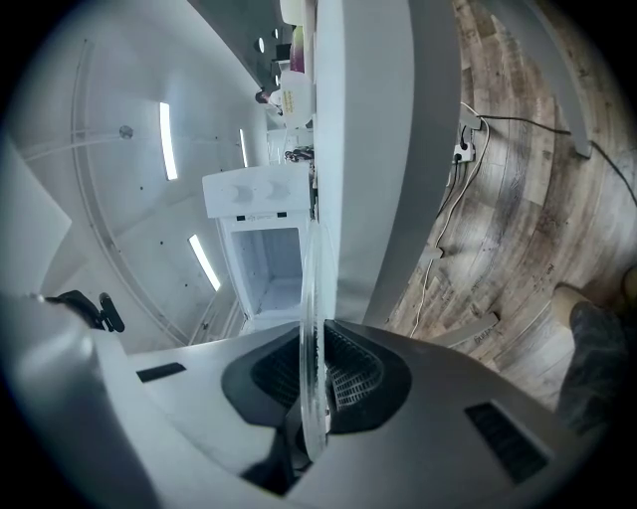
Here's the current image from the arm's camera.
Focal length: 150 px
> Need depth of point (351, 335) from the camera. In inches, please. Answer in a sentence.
Looking through the camera, point (351, 335) is about 3 inches away.
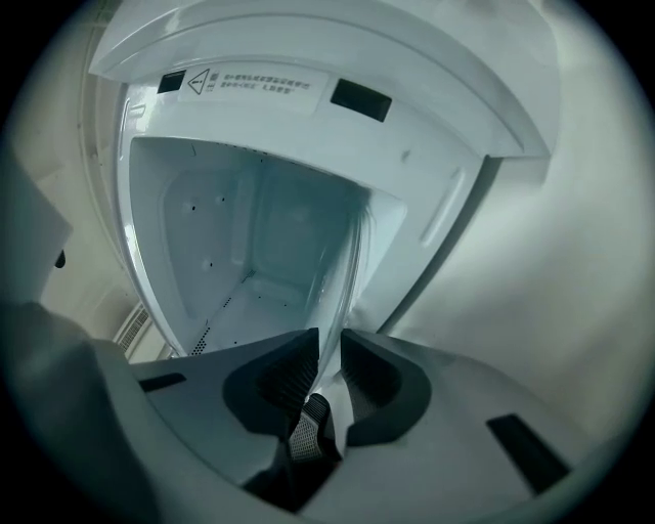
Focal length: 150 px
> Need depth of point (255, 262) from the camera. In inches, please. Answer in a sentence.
Looking through the camera, point (255, 262) is about 15 inches away.
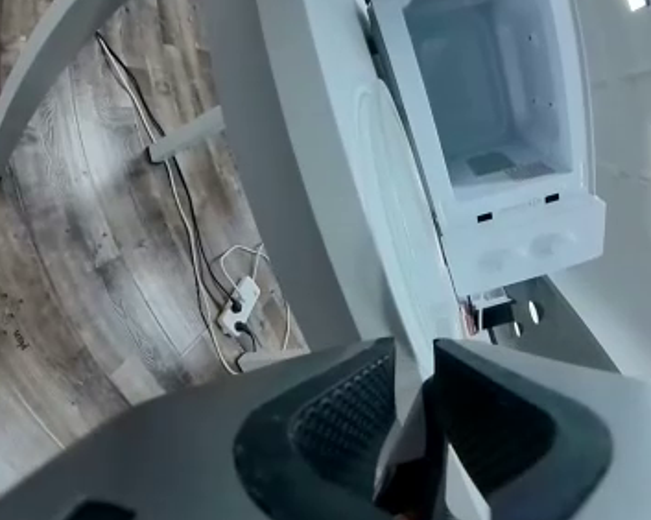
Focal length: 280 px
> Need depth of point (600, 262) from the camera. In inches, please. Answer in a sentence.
Looking through the camera, point (600, 262) is about 113 inches away.
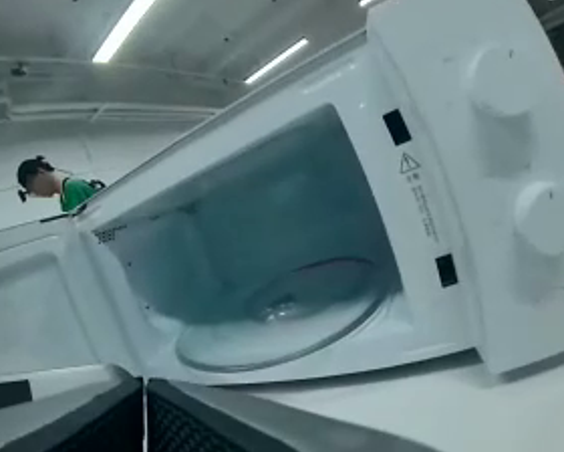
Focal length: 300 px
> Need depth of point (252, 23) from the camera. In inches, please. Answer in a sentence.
Looking through the camera, point (252, 23) is about 175 inches away.
